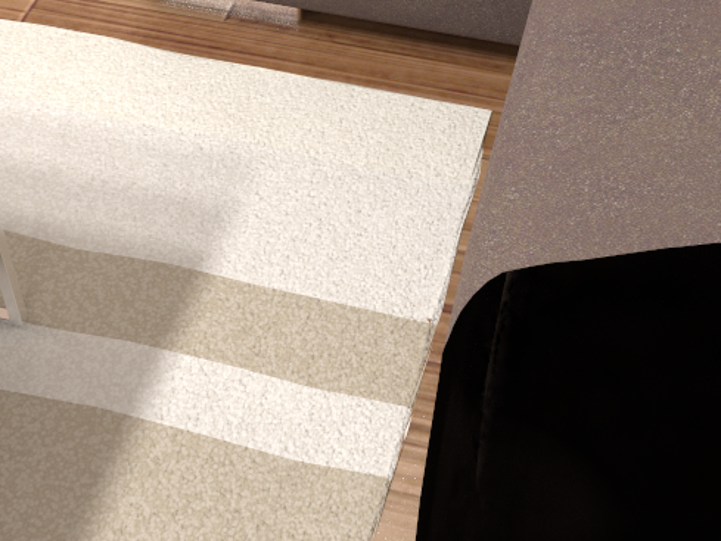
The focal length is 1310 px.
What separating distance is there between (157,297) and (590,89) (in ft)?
2.39

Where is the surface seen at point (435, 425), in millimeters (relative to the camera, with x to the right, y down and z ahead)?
(53, 109, 935)

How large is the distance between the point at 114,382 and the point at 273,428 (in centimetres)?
19

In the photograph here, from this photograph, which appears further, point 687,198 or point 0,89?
point 0,89

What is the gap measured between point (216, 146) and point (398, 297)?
13.5 inches

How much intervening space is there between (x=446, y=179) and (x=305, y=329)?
0.30 meters

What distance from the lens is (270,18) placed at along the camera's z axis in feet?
6.22

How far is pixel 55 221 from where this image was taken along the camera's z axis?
5.33 ft

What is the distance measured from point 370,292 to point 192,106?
0.40 meters

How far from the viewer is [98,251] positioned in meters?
1.60

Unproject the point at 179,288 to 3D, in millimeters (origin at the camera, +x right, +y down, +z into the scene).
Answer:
(-215, 20, 1558)

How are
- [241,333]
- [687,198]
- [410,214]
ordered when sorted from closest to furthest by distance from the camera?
[687,198], [241,333], [410,214]

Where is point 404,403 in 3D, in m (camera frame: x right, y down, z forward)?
(0.05, 0.15, 1.46)

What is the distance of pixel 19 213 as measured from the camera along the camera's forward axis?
1633 mm

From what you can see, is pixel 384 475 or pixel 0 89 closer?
pixel 384 475

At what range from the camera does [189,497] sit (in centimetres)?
138

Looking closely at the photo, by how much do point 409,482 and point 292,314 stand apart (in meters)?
0.25

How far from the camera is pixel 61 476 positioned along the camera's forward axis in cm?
139

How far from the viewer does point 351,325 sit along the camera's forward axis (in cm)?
153

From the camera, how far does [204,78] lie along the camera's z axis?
1798 mm

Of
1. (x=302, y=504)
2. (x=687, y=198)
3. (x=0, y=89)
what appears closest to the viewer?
(x=687, y=198)

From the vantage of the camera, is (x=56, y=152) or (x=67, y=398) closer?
(x=67, y=398)

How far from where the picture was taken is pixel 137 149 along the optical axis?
1711 millimetres
